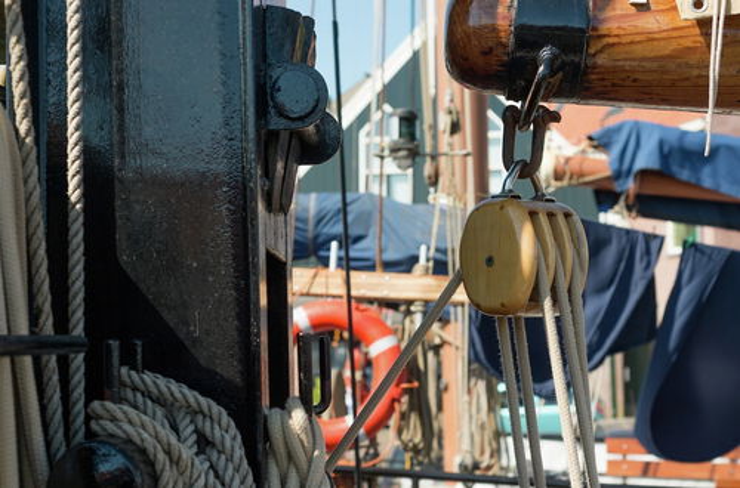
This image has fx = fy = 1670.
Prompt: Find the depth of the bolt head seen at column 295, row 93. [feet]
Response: Around 10 ft

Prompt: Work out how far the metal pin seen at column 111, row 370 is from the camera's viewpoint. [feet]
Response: Around 9 ft

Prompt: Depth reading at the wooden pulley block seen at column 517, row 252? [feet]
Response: Around 10 ft

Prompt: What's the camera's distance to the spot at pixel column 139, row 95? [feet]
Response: Around 10 ft

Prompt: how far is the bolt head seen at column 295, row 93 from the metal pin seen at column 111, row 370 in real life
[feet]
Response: Around 2 ft

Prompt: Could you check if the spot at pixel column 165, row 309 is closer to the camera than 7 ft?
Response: No

